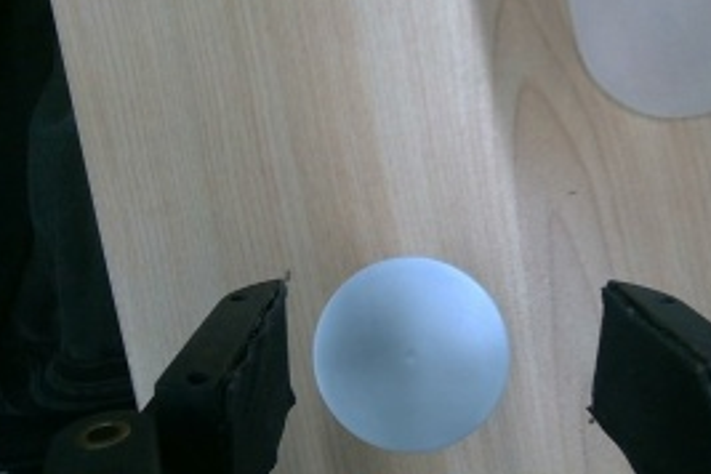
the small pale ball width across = 4.0 cm
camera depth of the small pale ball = 11.8 cm
